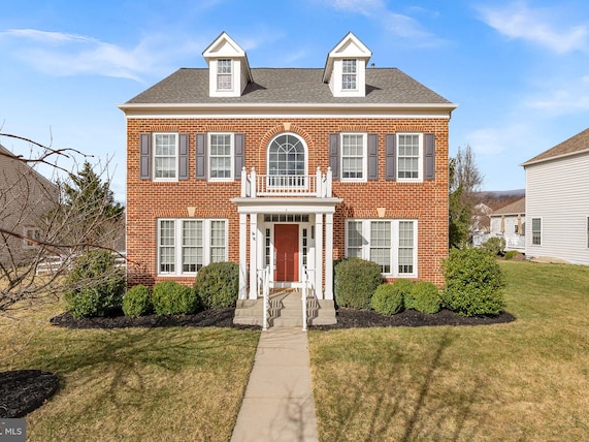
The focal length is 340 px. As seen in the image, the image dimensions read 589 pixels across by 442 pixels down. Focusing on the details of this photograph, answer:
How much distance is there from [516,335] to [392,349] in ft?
12.6

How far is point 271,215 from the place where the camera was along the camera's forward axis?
12.6m

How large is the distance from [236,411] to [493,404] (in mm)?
4569

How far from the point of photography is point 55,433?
5.08 m

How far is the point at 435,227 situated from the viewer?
41.3ft

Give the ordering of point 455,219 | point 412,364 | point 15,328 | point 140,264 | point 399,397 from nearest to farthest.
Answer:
point 399,397 → point 412,364 → point 15,328 → point 140,264 → point 455,219

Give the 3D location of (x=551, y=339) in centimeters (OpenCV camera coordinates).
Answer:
(680, 313, 913)

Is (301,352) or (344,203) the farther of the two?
(344,203)

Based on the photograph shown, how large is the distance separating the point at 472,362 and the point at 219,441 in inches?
228

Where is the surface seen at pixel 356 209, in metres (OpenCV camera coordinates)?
(2.27, -0.44, 12.51)

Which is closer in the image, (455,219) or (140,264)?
(140,264)

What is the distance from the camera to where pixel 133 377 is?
666 centimetres

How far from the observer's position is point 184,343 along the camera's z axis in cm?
845

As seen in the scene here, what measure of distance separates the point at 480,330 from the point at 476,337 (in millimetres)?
579

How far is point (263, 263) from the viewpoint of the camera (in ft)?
40.1

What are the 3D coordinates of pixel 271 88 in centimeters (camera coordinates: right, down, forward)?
(-94, -541, 1369)

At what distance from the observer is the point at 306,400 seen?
608cm

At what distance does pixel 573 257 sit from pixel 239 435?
24735mm

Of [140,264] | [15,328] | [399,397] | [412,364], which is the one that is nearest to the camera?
[399,397]

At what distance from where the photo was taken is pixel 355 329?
9.59 metres

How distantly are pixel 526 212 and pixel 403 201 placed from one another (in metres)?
18.4

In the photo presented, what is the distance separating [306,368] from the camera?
7.31 m

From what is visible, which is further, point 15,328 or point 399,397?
point 15,328
